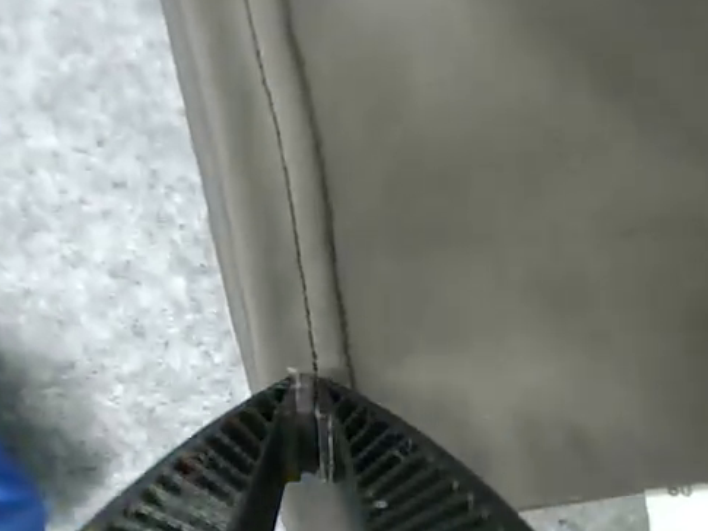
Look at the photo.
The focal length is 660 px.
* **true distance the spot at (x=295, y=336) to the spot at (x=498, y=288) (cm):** 4.1
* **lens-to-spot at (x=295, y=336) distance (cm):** 13.0
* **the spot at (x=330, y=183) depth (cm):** 12.7
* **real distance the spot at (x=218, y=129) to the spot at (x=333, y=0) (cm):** 3.2
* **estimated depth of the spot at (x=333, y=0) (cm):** 12.3
